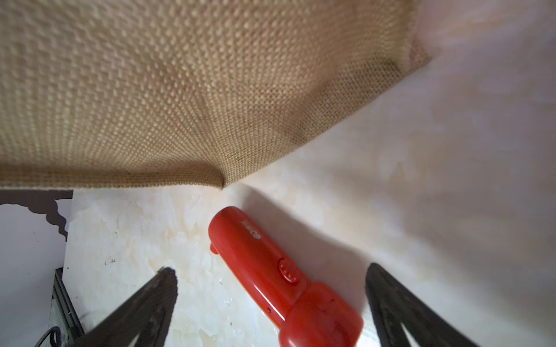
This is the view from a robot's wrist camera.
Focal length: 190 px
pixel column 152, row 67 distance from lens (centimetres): 6.4
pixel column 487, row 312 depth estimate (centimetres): 9.7
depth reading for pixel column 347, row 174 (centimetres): 13.5
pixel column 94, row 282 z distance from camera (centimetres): 38.6
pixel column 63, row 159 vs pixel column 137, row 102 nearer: pixel column 137, row 102
